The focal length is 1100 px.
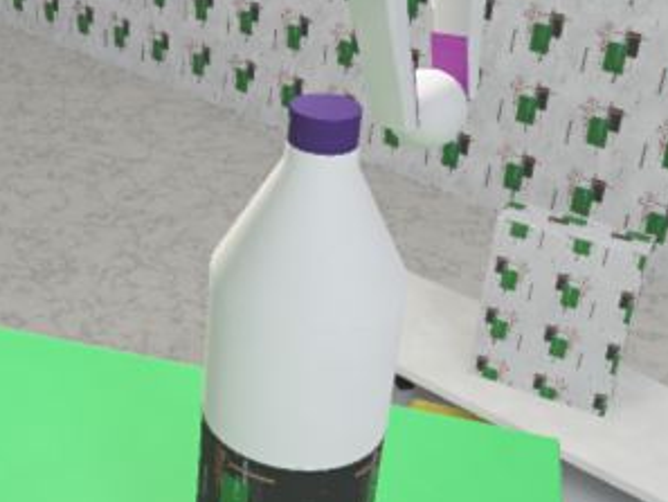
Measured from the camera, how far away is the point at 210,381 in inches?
20.02

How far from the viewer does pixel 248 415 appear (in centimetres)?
49.2

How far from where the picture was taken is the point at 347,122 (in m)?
0.455

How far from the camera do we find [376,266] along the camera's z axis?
1.561 ft

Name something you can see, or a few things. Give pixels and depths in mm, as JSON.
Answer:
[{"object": "ball", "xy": [437, 111], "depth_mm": 593}]
